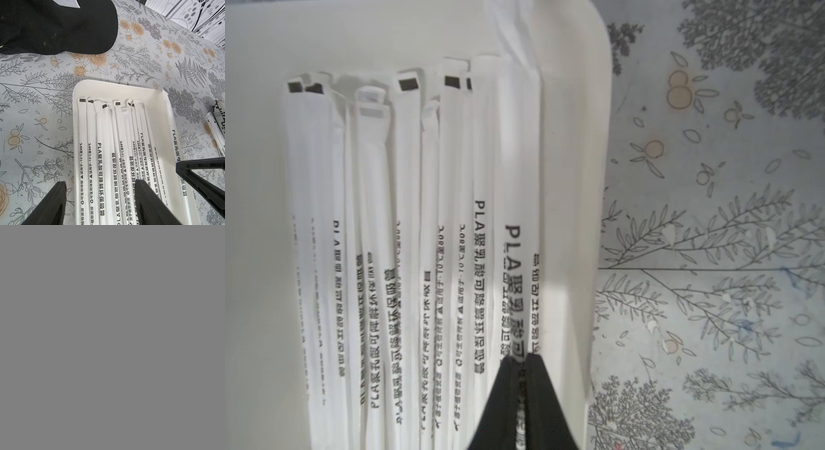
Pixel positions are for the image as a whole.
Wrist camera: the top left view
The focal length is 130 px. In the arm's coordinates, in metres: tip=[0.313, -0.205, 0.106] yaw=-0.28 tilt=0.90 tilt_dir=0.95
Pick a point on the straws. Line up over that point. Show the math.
Straws: pixel (111, 146)
Spot straight below the gripper: (72, 176)
Gap right in the picture ≈ 0.058 m
Gap up in the picture ≈ 0.038 m
Picture right, in the arm's axes = (cos(yaw), sin(yaw)) = (cos(-0.28), sin(-0.28)) = (0.961, -0.276)
Picture up, in the arm's axes = (-sin(yaw), cos(yaw)) = (0.276, 0.961)
Move = gap right × picture right + gap up × picture up = 0.058 × (0.961, -0.276) + 0.038 × (0.276, 0.961) = (0.066, 0.021) m
Target = tip + move = (0.313, -0.205) + (0.066, 0.021) = (0.379, -0.184) m
Length of the move = √(0.066² + 0.021²) = 0.069 m
Already lined up (within 0.02 m)? 0.069 ≥ 0.02, so no
